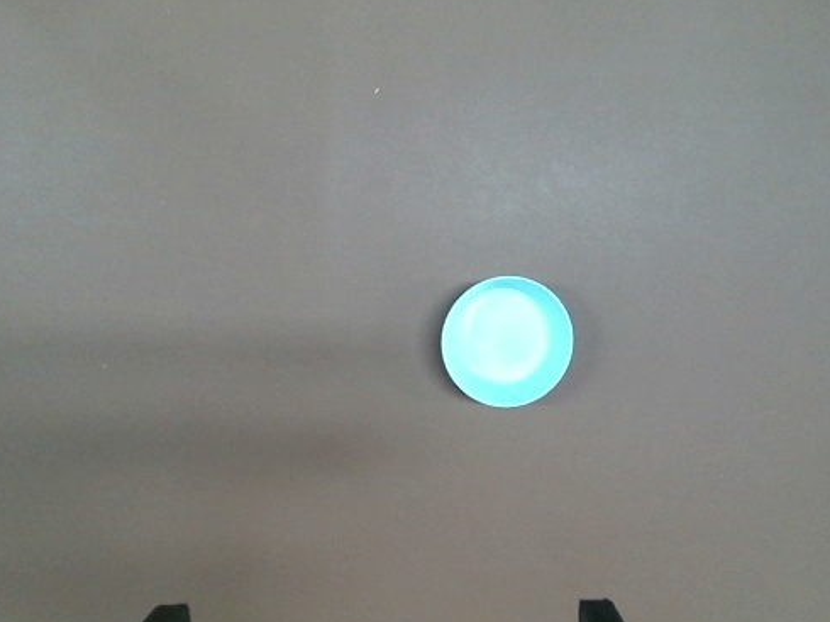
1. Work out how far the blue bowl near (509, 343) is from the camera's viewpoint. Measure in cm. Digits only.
63.9
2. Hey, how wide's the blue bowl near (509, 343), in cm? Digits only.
12.4
